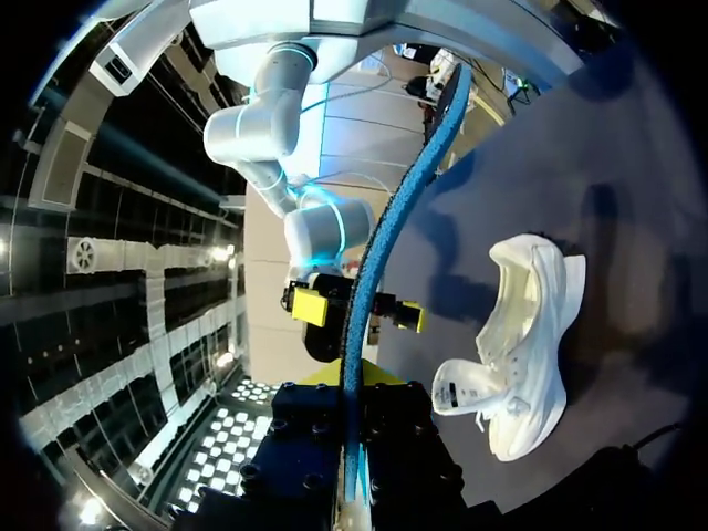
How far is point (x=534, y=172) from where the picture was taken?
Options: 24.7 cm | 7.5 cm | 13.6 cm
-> 24.7 cm
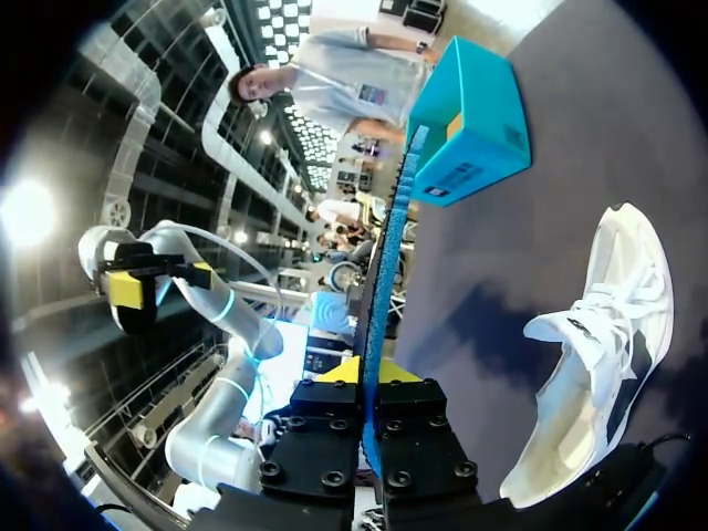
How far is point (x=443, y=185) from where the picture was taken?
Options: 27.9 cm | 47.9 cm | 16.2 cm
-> 47.9 cm
